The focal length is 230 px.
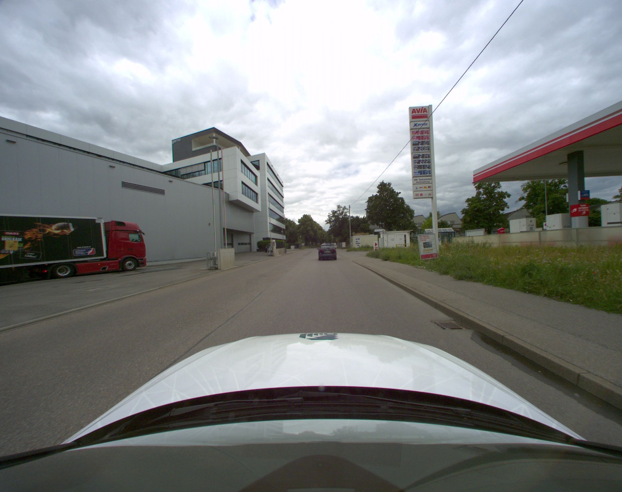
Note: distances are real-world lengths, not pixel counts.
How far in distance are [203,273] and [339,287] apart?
9.63m

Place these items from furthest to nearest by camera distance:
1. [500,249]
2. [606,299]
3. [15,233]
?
[15,233] > [500,249] > [606,299]

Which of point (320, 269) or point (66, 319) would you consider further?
point (320, 269)

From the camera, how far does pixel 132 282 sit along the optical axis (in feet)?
36.7

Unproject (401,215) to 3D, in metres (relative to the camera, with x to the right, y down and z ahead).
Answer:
(18.20, -6.08, 48.93)

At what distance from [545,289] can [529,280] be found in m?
0.41

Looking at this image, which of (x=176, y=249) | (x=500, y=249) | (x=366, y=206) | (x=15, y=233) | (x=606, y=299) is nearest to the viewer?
(x=606, y=299)

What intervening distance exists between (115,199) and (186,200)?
23.6 feet

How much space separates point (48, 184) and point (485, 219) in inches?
2540

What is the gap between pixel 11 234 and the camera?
42.2ft

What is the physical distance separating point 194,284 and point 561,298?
1141 centimetres

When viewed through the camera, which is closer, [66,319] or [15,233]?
[66,319]

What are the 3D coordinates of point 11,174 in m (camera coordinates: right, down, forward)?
(-20.24, -4.59, 15.49)

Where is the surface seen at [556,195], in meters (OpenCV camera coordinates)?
(58.41, -11.62, 56.35)

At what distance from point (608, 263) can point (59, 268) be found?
80.5 feet

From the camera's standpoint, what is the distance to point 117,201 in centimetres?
2102

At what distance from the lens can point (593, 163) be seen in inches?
511

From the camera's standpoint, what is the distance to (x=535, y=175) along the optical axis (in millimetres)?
15280

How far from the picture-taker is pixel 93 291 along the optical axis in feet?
29.6

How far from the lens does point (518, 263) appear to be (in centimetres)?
678

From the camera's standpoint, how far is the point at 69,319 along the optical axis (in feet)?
17.1

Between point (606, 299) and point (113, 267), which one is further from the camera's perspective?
point (113, 267)

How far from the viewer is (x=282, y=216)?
73.8 meters
